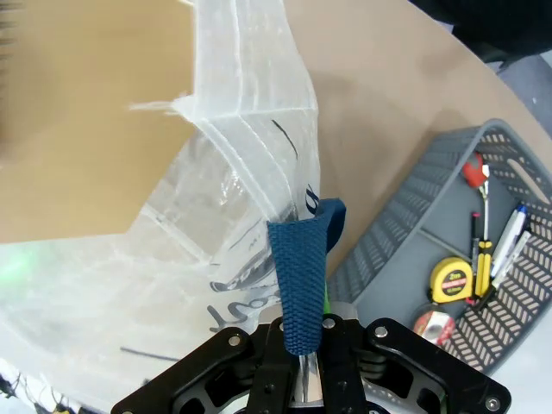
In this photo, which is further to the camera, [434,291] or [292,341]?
[434,291]

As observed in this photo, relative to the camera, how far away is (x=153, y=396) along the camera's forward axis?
0.244ft

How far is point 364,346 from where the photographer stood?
0.096 metres

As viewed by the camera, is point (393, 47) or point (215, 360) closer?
point (215, 360)

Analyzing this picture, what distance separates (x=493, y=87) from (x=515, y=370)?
448 millimetres

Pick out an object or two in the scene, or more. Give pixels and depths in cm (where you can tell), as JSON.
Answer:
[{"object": "yellow tape measure", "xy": [450, 279], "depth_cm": 35.3}, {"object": "red-handled screwdriver", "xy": [474, 172], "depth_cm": 31.9}, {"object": "basket", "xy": [388, 250]}]

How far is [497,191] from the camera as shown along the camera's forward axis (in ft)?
1.107

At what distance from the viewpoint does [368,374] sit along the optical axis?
0.097 meters

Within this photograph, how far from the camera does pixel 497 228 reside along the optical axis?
0.345m

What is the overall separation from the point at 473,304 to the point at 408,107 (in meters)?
0.281

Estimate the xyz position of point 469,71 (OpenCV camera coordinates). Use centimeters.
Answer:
(25.6, -18.7, 31.8)

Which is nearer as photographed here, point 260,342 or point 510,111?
point 260,342

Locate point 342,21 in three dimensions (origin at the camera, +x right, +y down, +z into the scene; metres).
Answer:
(0.090, -0.244, 0.336)

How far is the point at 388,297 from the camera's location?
1.269 ft

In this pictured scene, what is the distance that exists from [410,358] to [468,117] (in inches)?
14.35

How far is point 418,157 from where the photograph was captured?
0.352 metres

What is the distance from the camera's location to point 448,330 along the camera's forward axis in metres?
0.365
